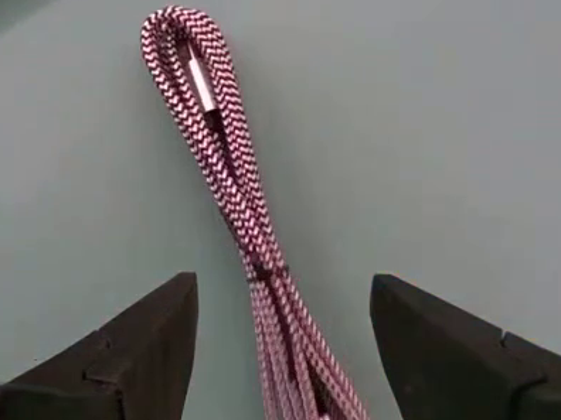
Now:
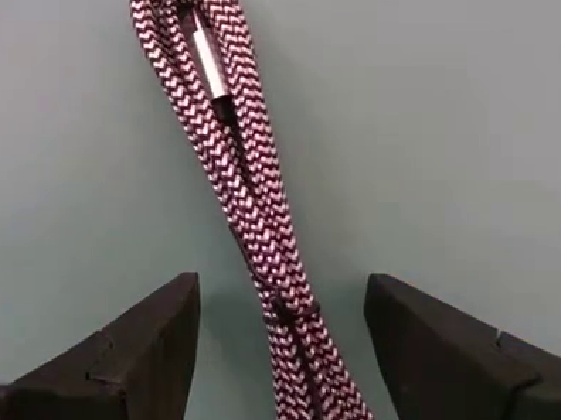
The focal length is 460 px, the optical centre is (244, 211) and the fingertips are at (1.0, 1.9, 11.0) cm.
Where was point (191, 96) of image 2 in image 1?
[189, 110]
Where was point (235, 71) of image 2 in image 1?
[222, 91]
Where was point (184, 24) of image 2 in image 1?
[181, 54]
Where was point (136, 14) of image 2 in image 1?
[145, 48]
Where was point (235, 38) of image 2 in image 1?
[221, 66]
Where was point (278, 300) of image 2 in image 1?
[257, 262]
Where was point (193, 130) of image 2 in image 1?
[190, 136]
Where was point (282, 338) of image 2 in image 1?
[261, 292]
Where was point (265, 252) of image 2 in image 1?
[247, 226]
